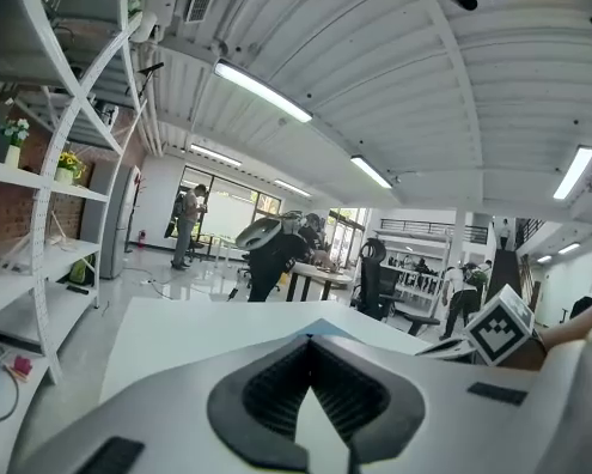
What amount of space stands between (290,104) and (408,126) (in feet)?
5.200

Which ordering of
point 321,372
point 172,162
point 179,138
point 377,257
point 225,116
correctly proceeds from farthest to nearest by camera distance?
point 172,162
point 179,138
point 225,116
point 377,257
point 321,372

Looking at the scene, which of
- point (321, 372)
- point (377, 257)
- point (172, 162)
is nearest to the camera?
point (321, 372)

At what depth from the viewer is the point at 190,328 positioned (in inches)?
13.25

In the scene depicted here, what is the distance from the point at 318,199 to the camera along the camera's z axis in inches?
191.29

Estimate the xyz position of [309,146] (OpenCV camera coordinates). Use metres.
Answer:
(0.237, -1.722, 3.252)

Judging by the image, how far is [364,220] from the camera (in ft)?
14.746

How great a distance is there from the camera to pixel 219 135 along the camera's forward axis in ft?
11.044

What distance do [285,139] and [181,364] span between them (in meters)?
3.601

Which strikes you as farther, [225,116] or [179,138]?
[179,138]

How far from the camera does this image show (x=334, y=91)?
1855mm

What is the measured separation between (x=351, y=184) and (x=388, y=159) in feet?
4.859

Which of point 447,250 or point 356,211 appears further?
point 356,211

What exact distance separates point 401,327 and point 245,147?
4684 millimetres

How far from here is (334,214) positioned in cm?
450.8

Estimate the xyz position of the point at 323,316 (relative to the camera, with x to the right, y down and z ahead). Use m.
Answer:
(0.096, 0.282, 0.597)

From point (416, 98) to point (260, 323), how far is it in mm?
2563

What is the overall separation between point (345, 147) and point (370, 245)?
214.6 cm

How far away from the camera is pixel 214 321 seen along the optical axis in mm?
400

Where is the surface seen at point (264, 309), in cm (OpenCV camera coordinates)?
(-10.2, 23.3, 55.3)

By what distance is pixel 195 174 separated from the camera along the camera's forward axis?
458.8 centimetres

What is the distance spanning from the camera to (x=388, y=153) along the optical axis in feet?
9.074

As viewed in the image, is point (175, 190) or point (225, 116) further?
point (175, 190)
